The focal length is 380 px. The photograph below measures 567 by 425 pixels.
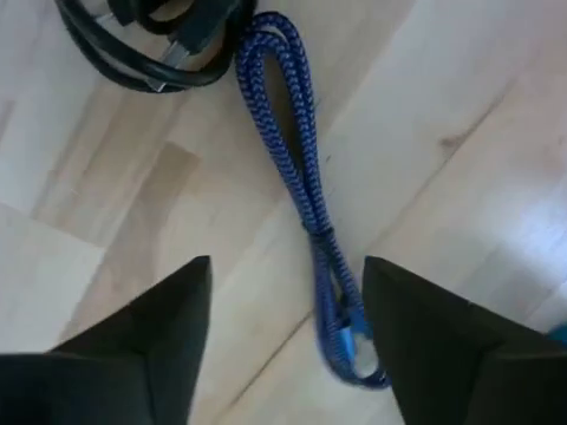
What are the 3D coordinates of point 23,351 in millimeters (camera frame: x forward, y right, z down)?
(147, -105, 56)

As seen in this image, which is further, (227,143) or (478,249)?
(478,249)

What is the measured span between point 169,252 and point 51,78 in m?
0.068

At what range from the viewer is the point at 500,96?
13.5cm

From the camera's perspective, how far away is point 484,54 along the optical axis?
12.8cm

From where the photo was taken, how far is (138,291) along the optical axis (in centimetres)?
14.4

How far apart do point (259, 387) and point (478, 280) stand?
0.108 metres

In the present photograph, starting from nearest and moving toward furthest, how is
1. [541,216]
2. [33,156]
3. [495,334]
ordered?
[495,334]
[33,156]
[541,216]

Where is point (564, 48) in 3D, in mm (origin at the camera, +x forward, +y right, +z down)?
(132, 93, -54)

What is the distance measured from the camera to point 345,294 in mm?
153

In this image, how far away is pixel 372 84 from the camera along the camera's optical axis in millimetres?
126

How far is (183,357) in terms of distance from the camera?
0.075 m

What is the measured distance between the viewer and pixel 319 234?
137 millimetres

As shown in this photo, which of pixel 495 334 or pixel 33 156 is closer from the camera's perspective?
pixel 495 334

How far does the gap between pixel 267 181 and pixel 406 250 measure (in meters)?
0.064

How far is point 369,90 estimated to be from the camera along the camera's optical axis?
0.416ft

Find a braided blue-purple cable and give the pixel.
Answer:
[302,177]
